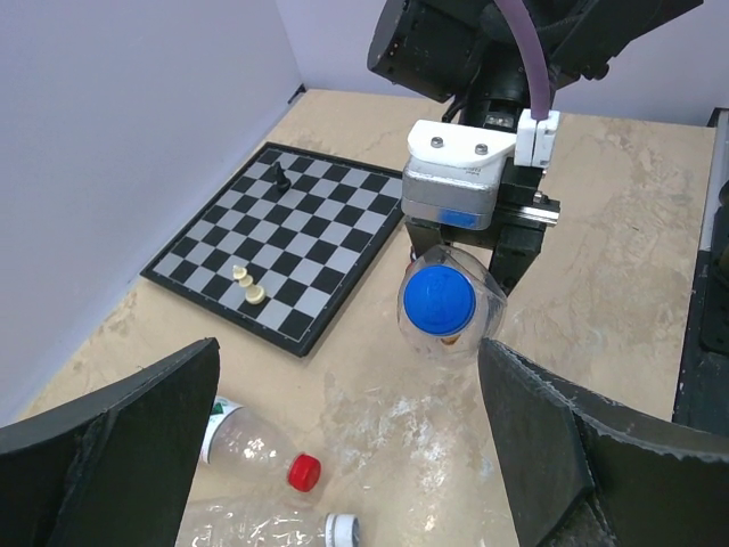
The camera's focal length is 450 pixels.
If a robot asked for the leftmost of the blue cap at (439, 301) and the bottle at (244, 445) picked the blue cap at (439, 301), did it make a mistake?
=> yes
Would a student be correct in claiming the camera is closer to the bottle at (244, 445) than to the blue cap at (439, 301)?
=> no
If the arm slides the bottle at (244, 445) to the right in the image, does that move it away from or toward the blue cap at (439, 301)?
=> toward
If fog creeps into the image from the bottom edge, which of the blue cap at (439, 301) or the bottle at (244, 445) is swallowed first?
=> the bottle
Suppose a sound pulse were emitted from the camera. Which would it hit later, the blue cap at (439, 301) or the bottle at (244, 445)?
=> the bottle
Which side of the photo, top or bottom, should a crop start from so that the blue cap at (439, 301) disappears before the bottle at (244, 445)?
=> top
